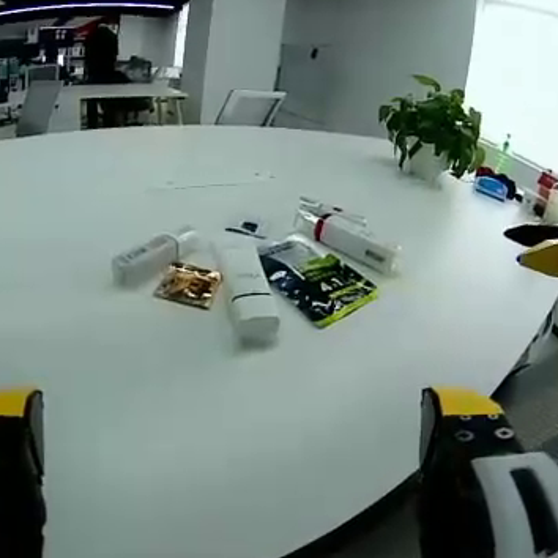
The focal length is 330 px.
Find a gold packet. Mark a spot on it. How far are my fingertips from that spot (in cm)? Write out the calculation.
Where the fingertips would meet: at (226, 371), depth ≈ 12.4 cm
Gold packet: at (188, 284), depth ≈ 37.2 cm
Forward = object depth - fingertip depth = 37.2 - 12.4 = 24.8 cm
Right of the fingertips ≈ -4.7 cm
Down from the fingertips ≈ -0.4 cm
Total distance = sqrt(forward^2 + right^2 + down^2) = sqrt(24.8^2 + (-4.7)^2 + (-0.4)^2) = 25.2 cm
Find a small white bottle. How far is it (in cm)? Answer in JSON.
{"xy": [142, 260], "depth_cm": 36.1}
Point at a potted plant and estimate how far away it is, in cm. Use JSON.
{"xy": [434, 133], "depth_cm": 83.6}
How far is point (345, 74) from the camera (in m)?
2.872
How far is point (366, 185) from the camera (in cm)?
79.4
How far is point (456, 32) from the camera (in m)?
1.766
